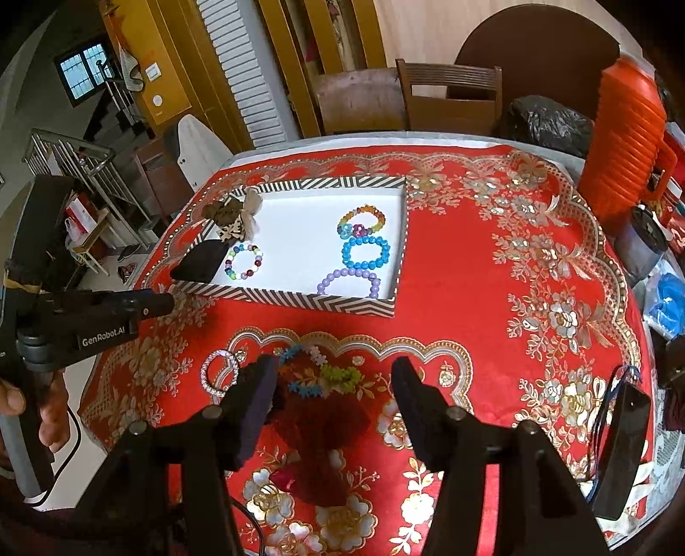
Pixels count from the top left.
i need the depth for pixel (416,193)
about 416mm
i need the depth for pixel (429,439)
about 67mm
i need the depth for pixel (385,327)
about 278mm
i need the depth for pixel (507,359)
about 226mm
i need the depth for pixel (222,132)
about 1055mm
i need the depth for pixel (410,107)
about 781mm
